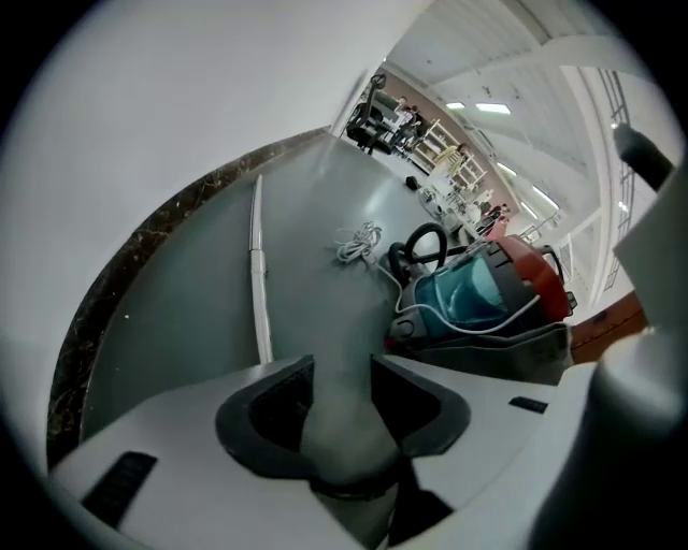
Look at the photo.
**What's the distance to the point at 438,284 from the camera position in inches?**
15.9 in

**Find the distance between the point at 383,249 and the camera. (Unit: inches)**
26.2 in

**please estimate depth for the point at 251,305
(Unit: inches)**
12.6 in

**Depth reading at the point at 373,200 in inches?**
34.4 in

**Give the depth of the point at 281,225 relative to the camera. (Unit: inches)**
18.5 in

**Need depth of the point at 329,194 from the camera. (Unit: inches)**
27.0 in

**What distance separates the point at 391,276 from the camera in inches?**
21.4 in

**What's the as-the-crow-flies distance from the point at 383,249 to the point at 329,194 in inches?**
13.5 in

